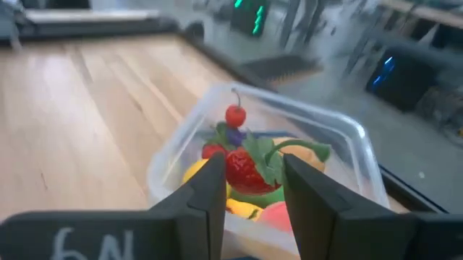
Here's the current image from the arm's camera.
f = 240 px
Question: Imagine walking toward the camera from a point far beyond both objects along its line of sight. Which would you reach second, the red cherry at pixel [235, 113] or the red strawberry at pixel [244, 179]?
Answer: The red strawberry.

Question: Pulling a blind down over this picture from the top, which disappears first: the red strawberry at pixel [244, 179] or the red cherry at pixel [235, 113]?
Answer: The red cherry.

